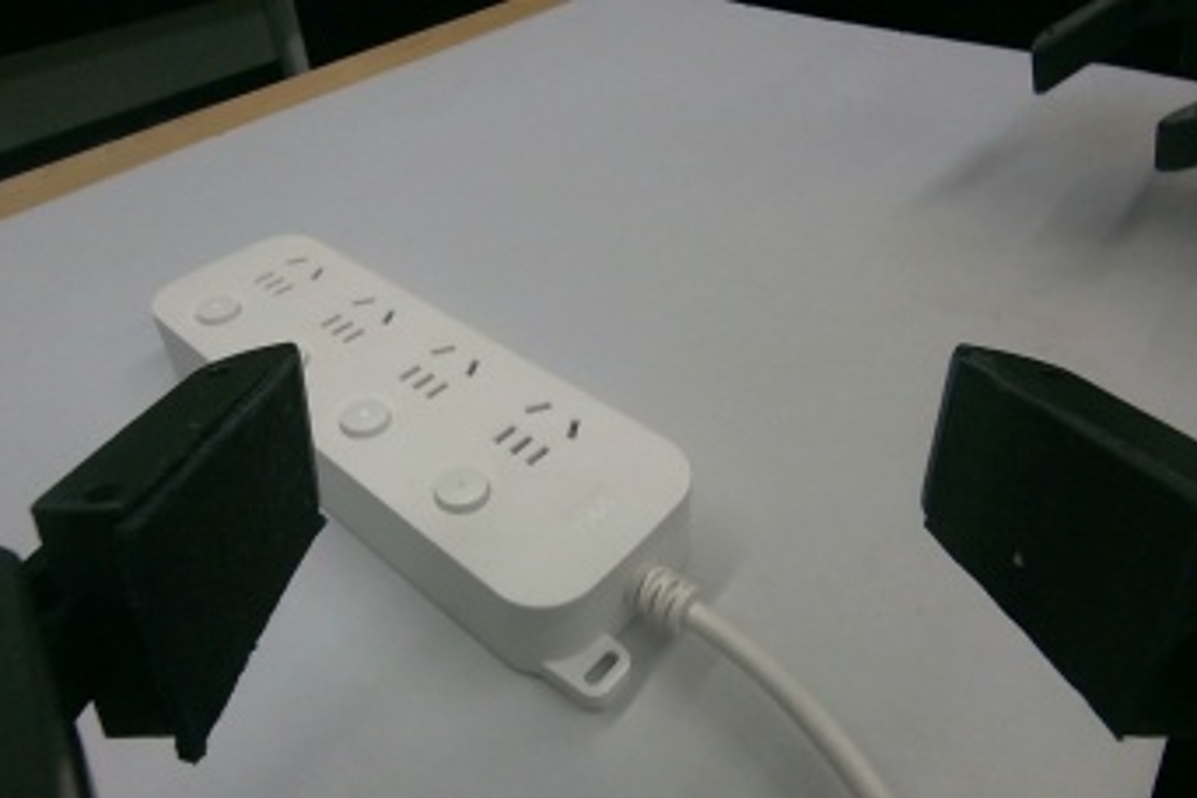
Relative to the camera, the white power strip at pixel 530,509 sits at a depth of 19.6 centimetres.
